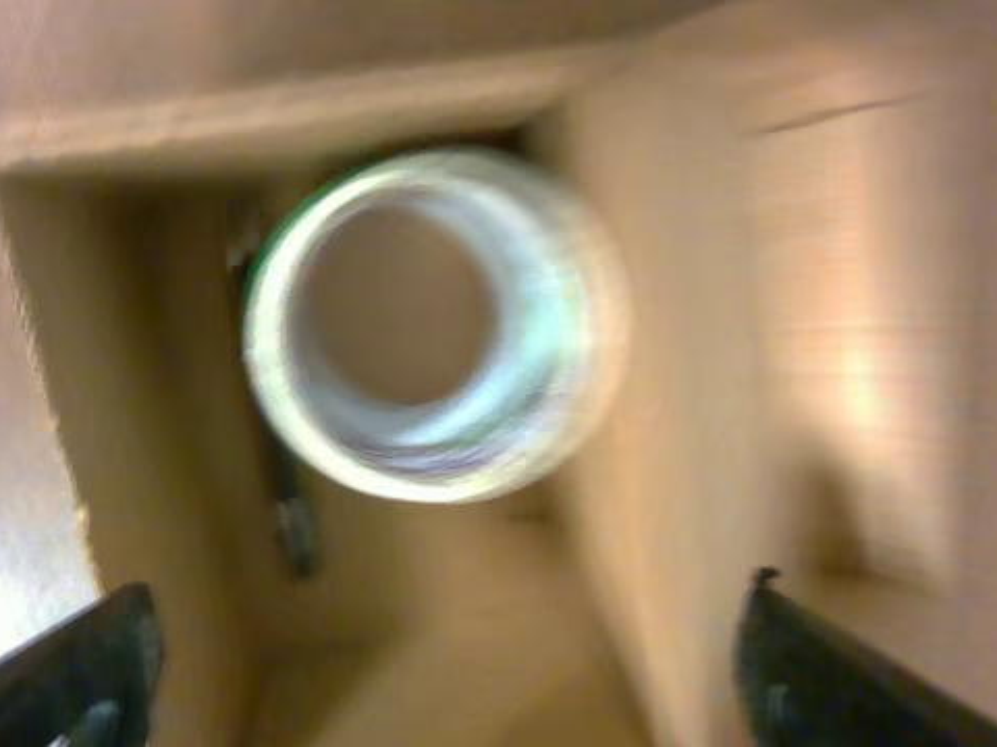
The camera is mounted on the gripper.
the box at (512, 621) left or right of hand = right
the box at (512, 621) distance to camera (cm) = 28
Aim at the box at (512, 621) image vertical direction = down
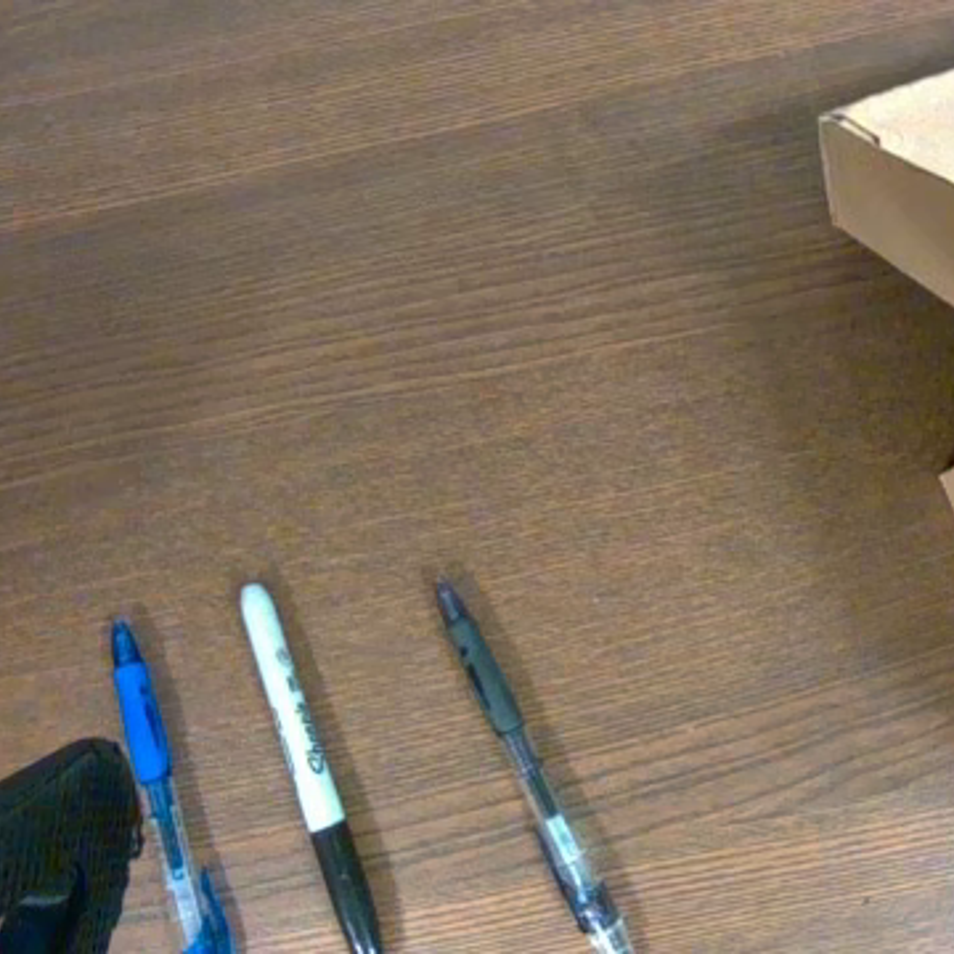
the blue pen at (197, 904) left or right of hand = left
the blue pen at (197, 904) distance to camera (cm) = 29
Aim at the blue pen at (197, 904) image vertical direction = down
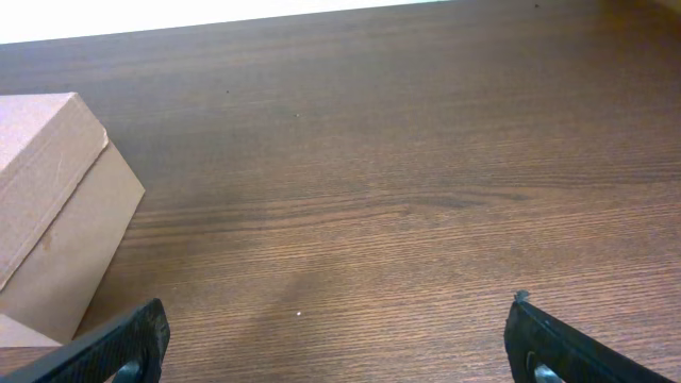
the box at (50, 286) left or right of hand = left
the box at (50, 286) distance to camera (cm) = 20
